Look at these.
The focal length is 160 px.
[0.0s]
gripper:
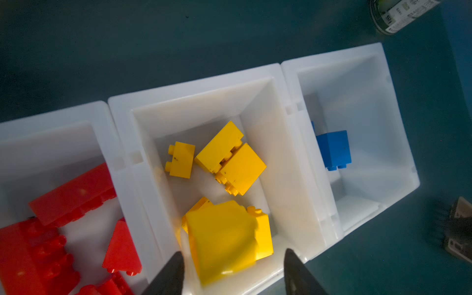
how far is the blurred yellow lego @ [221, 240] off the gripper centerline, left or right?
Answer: Left by 0.007 m
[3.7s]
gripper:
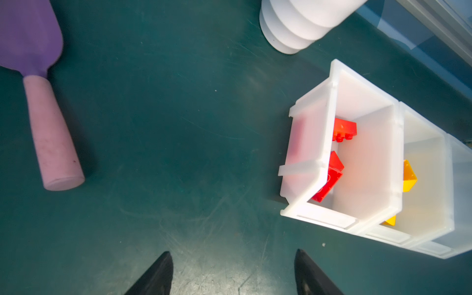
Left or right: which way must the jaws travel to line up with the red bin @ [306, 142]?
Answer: Right
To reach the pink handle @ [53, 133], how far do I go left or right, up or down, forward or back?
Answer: Left by 0.152 m; up by 0.045 m; forward by 0.078 m
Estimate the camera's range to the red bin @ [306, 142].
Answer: Approximately 0.205 m
